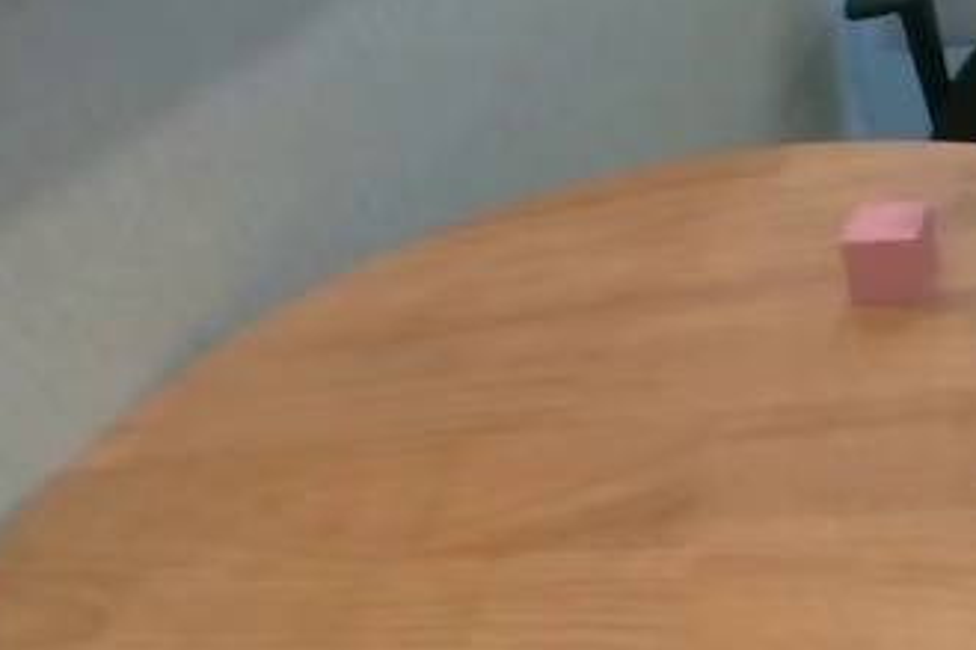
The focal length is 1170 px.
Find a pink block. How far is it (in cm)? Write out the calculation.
Location: (888, 235)
Opposite edges: (889, 203), (889, 304)
Apparent size = 304 - 203 = 101 px
True size ≈ 4.1 cm
Depth = focal length × true size / apparent size = 1170 × 4.1 / 101 = 47.5 cm
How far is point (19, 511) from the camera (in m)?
0.582
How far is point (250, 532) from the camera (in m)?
0.498
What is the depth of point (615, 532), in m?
0.419
